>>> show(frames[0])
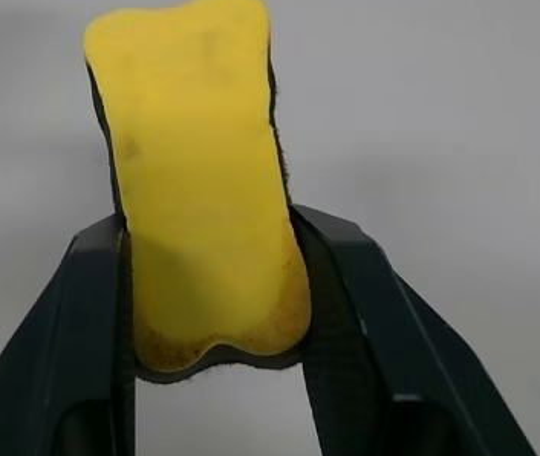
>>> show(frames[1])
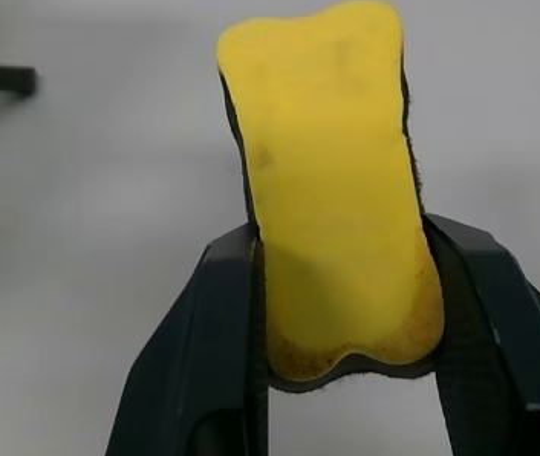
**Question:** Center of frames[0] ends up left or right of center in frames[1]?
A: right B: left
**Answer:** A: right

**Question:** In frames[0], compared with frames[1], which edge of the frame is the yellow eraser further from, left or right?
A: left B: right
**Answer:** B: right

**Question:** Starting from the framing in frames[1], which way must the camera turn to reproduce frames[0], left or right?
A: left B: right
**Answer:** B: right

